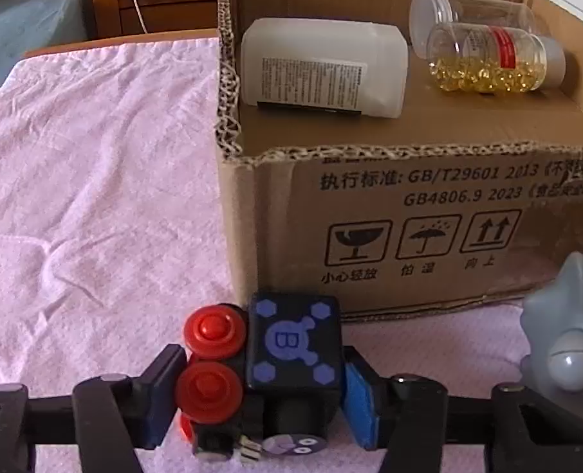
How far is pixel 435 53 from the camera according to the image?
10.95 inches

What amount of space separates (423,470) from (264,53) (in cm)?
20.5

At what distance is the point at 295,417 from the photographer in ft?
0.414

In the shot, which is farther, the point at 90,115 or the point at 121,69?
the point at 121,69

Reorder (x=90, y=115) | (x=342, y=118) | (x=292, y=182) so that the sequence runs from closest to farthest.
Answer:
1. (x=292, y=182)
2. (x=342, y=118)
3. (x=90, y=115)

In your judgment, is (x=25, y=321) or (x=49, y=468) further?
(x=25, y=321)

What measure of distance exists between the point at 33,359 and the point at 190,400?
78 mm

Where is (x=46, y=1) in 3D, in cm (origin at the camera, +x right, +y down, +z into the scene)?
(-42.6, -41.9, 69.5)

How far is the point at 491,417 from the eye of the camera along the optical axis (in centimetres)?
8.9

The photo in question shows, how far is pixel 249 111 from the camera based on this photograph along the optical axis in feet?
0.802

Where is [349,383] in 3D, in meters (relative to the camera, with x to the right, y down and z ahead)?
(0.016, 0.040, 0.127)

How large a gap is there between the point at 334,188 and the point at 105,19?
2.680 feet

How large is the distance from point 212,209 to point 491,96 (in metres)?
0.198

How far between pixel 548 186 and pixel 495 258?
0.113 feet

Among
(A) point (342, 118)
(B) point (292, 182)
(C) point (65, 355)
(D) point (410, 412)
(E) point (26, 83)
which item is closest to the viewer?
(D) point (410, 412)

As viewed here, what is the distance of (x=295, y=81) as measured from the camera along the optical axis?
230 millimetres

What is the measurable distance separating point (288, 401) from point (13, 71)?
35.3cm

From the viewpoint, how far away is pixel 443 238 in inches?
6.00

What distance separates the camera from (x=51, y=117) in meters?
0.277

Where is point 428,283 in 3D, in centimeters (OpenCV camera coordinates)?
(5.0, 1.7, 16.9)

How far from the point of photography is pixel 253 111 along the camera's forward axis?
245 mm

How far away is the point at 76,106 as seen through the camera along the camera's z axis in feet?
0.937

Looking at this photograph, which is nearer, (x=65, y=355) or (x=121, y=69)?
(x=65, y=355)
